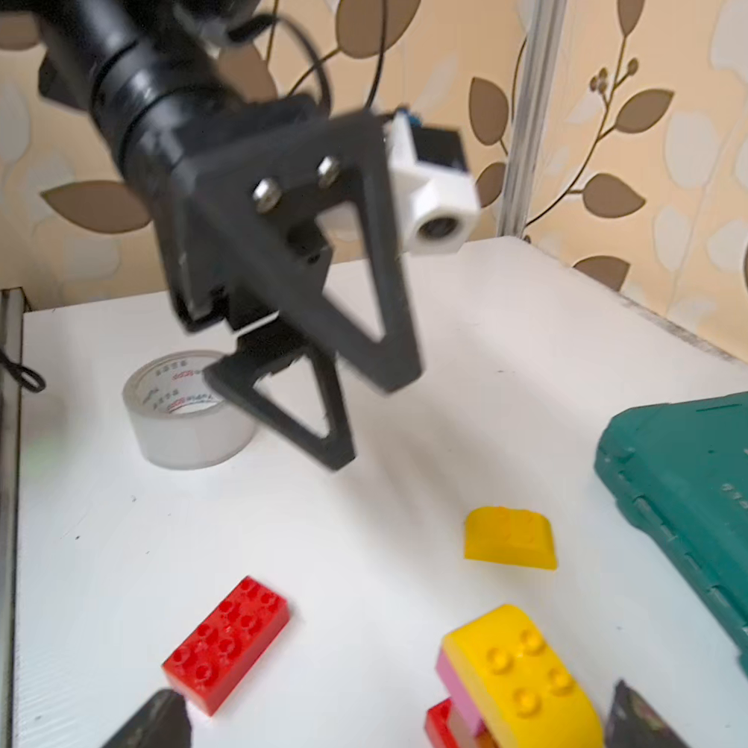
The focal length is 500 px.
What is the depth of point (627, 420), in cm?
38.5
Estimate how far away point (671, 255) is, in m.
0.661
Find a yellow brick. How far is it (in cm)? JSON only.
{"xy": [532, 703], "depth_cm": 18.3}
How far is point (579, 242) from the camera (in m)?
0.782
